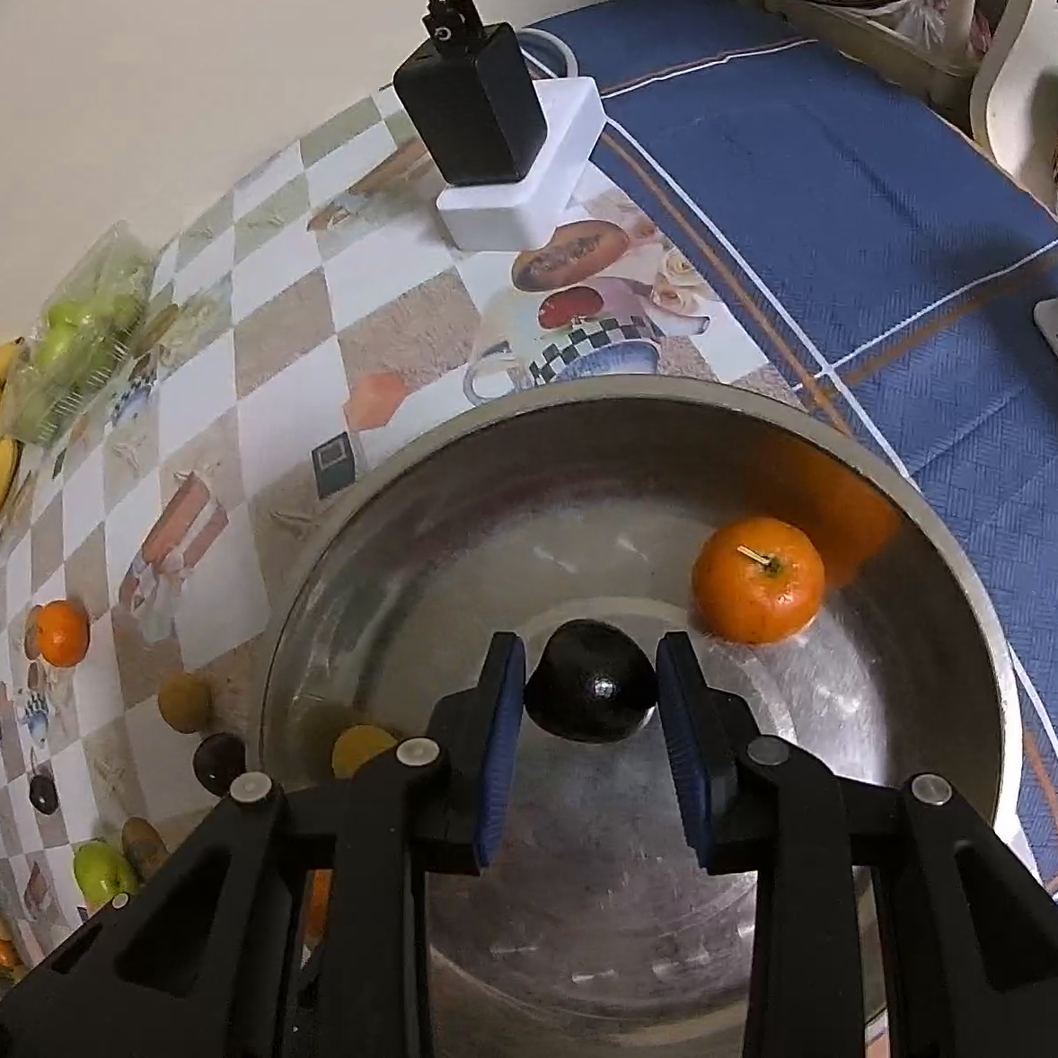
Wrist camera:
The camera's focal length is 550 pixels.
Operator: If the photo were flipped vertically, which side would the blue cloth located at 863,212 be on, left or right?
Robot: Right
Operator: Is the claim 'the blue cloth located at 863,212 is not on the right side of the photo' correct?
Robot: No
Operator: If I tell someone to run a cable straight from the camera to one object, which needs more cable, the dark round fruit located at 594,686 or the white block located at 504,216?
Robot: The white block
